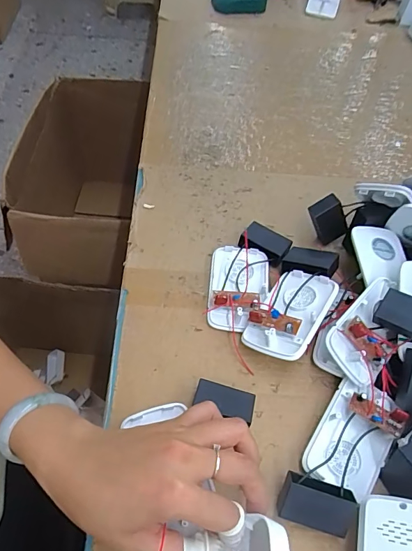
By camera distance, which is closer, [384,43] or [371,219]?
[371,219]

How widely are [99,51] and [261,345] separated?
219.6cm

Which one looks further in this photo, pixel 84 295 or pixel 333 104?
pixel 84 295

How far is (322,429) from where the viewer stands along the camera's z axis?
31.7cm

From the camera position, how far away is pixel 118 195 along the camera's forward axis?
1.478 metres

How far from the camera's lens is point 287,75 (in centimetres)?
66.2

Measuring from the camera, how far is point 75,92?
4.253 ft

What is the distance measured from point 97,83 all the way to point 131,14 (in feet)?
4.728

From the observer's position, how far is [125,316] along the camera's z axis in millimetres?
370

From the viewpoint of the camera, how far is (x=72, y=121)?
4.450 feet

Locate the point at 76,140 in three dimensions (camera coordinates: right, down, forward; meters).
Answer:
(-0.441, -0.450, 1.392)

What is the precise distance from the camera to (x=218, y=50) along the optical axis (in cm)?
67.3

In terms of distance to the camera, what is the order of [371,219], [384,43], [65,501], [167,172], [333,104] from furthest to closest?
[384,43], [333,104], [167,172], [371,219], [65,501]

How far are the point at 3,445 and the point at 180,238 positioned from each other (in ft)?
0.854

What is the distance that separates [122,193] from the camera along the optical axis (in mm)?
1480

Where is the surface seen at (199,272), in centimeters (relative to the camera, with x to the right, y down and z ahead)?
(-0.7, -0.1, 41.1)

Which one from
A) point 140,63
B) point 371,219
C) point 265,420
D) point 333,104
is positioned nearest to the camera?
point 265,420

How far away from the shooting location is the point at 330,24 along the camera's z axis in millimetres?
799

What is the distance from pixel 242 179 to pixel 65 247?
0.622 meters

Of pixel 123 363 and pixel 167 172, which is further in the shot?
pixel 167 172

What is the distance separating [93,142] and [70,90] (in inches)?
6.48

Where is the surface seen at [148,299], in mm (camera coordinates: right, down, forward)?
(-56, 24, 385)

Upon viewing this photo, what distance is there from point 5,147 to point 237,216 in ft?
4.983
